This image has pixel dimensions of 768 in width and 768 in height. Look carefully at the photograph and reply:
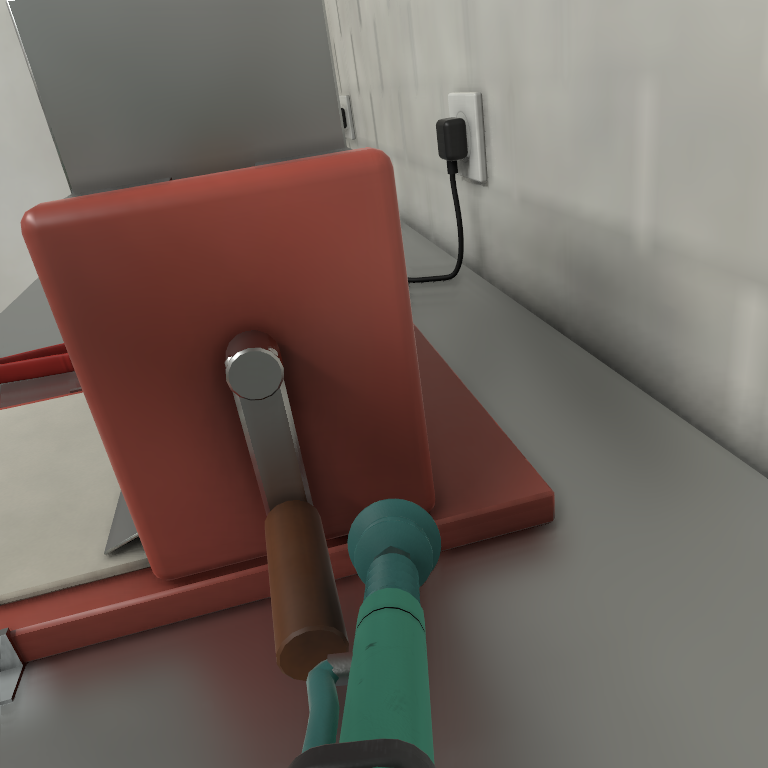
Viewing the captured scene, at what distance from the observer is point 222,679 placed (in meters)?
0.271

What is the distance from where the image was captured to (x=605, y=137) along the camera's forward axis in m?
0.423

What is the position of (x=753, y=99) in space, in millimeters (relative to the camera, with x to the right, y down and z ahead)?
(173, -133, 297)

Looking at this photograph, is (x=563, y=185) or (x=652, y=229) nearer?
(x=652, y=229)

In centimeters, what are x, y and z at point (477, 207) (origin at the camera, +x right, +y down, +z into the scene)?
(10.2, -19.2, 69.3)

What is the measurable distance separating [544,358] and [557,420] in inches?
3.89

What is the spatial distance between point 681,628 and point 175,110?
30.0 cm

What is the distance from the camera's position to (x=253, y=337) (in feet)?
0.814

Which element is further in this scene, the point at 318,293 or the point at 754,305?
the point at 754,305

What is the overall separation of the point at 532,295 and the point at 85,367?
1.448ft

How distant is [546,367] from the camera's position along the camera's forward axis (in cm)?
49.4

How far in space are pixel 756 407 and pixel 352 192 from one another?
9.75 inches

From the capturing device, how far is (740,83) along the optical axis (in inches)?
11.92

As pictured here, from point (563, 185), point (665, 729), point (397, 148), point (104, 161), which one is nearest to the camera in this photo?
point (665, 729)

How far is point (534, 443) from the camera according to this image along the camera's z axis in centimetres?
40.1

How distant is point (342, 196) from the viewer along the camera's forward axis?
9.58 inches

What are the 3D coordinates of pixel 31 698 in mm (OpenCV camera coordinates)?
(-153, 136, 276)

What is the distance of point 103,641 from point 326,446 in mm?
142

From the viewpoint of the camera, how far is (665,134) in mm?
364

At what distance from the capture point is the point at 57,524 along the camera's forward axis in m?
0.347

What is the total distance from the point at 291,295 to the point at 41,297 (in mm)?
814

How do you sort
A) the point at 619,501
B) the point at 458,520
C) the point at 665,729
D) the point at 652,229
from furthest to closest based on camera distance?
the point at 652,229 > the point at 619,501 > the point at 458,520 > the point at 665,729
